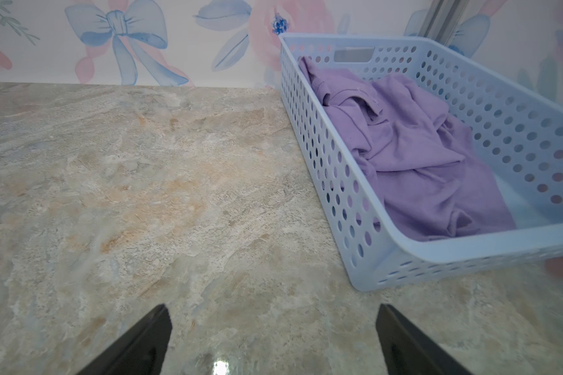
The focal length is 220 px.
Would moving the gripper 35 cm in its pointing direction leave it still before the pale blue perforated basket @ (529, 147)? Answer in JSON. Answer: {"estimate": false}
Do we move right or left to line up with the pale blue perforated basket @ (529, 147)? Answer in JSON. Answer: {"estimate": "right"}
